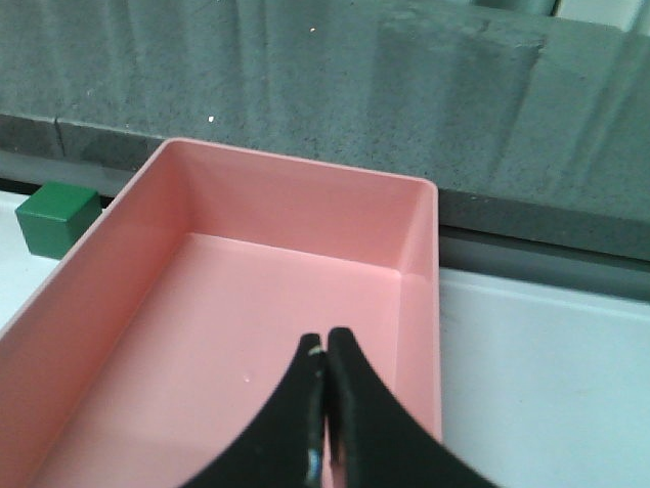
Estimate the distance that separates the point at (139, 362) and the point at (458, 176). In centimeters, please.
31.0 cm.

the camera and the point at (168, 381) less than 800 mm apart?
Yep.

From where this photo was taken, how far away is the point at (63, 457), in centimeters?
31.9 cm.

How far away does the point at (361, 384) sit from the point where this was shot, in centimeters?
8.8 cm.

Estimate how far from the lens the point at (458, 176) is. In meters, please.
0.460 m.

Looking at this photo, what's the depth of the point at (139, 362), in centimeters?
37.7 cm.

